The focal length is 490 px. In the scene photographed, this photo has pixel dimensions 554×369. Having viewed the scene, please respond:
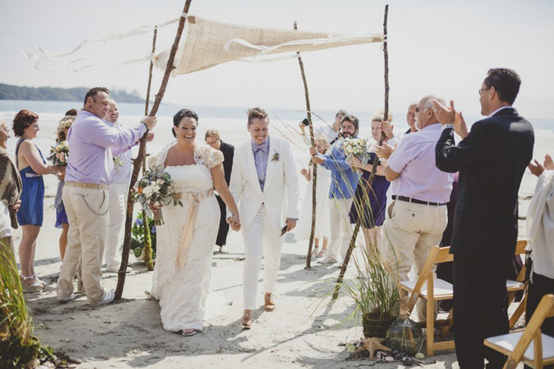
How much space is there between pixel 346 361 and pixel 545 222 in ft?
6.97

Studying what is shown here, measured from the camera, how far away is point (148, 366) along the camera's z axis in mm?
4457

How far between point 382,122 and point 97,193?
3.48 metres

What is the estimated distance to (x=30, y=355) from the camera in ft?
13.1

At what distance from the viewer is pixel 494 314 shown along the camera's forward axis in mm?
3814

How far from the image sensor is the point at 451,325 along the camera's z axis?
5008 mm

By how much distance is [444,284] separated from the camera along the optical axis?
489 centimetres

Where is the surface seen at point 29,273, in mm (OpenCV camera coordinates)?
(-3295, 1192, 6527)

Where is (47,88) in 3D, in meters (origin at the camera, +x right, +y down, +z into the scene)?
(-35.87, -14.94, 76.44)

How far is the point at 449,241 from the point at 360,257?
3633 mm

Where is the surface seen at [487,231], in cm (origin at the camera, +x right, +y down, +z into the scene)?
(158, 36, 369)

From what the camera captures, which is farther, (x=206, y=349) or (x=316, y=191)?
(x=316, y=191)

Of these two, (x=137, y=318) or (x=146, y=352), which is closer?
(x=146, y=352)

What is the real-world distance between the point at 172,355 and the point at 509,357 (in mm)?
3006

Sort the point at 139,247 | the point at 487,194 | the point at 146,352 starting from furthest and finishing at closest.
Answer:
the point at 139,247, the point at 146,352, the point at 487,194

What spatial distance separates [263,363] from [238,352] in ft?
1.25

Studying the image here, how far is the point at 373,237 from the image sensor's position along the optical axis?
4668 mm

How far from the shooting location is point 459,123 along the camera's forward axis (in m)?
4.09

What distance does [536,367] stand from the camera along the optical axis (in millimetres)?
3076

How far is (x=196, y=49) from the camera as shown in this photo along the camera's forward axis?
5707mm

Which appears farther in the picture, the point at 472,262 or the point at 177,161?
the point at 177,161

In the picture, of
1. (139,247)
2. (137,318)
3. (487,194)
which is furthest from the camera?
(139,247)

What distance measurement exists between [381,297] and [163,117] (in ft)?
188
